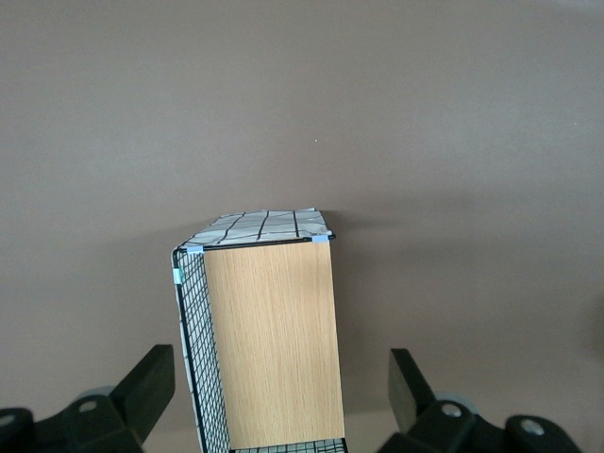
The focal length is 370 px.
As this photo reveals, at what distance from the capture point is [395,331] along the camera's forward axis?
0.61 m

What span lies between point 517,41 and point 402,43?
0.17 metres

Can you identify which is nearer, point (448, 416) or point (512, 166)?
point (448, 416)

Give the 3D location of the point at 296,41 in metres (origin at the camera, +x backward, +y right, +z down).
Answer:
(-0.532, -0.011, -0.277)

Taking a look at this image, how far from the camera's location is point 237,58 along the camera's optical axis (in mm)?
534

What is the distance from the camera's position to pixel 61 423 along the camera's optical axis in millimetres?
96

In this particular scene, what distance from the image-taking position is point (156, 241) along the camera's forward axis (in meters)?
0.57

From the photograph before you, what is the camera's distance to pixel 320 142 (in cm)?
55.7

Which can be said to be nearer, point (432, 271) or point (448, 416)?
point (448, 416)

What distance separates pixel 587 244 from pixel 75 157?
0.82 meters

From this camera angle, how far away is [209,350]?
40.1 centimetres

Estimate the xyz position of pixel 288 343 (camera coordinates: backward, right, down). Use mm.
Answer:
(-415, -19, 128)

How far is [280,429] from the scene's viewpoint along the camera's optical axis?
0.43m

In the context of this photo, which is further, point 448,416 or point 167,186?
point 167,186

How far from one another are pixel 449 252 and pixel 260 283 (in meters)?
0.34

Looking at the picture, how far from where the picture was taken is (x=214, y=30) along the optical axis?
52.8 centimetres

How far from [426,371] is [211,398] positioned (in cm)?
40.7

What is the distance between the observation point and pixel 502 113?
558 mm

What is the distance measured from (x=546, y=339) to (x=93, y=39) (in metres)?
0.86

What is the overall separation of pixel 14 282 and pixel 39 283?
3.8 centimetres

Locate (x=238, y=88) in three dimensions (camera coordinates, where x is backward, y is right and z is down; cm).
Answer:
(-54.0, -9.8, -21.2)
